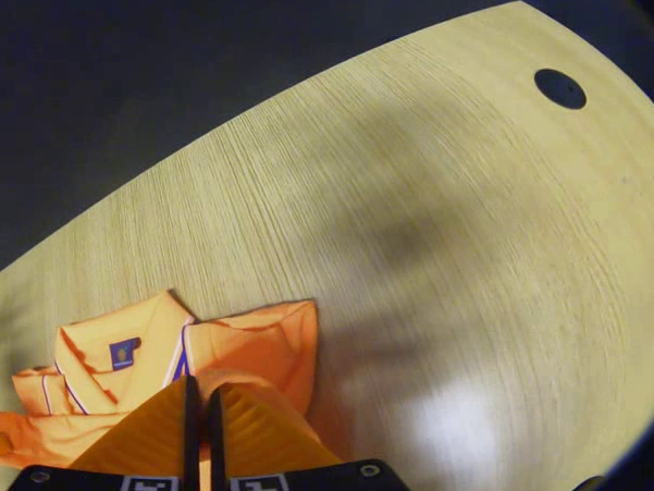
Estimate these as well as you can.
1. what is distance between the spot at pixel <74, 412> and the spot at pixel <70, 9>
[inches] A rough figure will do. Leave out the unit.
15
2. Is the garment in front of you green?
No, the garment is orange, not green.
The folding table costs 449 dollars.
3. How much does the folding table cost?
The folding table costs 449 dollars.
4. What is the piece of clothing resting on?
The shirt is lying on the wood-grain table.
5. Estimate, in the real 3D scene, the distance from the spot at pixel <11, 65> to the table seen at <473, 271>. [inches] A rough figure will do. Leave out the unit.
14
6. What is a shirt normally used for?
Wearing on the upper body
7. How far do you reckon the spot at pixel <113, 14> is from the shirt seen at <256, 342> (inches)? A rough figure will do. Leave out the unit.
10
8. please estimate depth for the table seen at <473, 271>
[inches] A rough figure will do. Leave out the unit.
9
